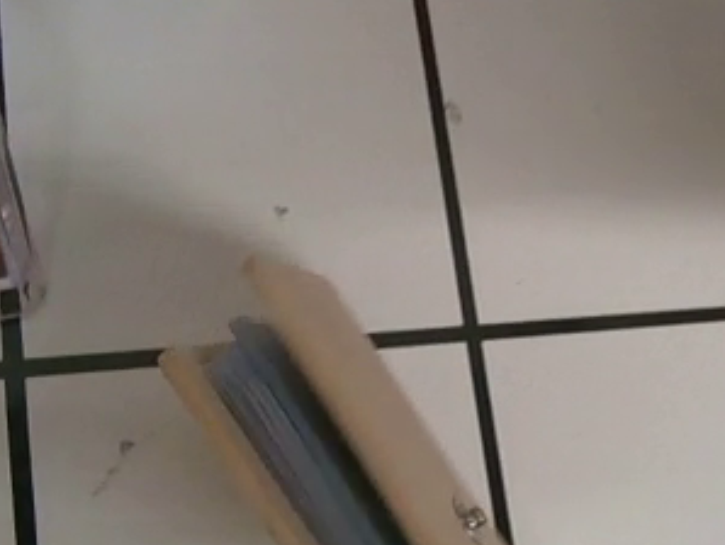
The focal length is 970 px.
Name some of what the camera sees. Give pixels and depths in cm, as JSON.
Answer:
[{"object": "tan card holder", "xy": [383, 509], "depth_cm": 13.9}]

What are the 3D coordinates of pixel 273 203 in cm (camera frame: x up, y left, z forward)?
(1.5, 2.0, 22.3)

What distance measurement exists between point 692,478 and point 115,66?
165 mm

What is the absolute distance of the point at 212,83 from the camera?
0.749 feet

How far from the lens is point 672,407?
0.230 m

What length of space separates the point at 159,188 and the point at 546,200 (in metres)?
0.092

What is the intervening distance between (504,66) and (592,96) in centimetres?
2.5

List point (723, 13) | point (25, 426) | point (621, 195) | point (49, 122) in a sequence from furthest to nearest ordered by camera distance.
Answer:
1. point (723, 13)
2. point (621, 195)
3. point (49, 122)
4. point (25, 426)

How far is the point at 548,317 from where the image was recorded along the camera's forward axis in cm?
23.0

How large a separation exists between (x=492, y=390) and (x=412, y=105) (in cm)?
7.2

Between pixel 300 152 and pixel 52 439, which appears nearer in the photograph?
pixel 52 439

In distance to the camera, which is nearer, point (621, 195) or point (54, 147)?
point (54, 147)

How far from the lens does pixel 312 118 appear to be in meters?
0.232

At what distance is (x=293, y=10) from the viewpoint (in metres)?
0.239

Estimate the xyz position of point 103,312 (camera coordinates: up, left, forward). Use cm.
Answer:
(-0.9, 5.4, 20.7)

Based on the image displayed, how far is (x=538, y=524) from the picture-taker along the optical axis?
21.4 cm

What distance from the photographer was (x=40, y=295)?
205 millimetres

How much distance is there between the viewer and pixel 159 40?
229mm
